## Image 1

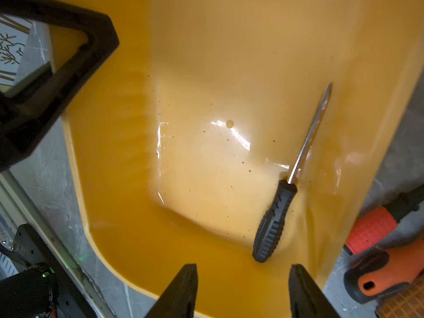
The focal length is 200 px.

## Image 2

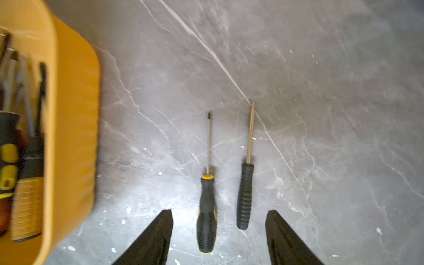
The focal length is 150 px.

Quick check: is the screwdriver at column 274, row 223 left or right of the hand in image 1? right
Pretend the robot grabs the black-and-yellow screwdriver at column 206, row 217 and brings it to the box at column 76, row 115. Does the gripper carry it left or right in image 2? left
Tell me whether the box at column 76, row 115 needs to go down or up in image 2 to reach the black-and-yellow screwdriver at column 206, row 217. down
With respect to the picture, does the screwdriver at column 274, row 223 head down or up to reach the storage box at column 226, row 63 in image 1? up
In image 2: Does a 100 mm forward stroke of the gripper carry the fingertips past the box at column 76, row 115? Yes.
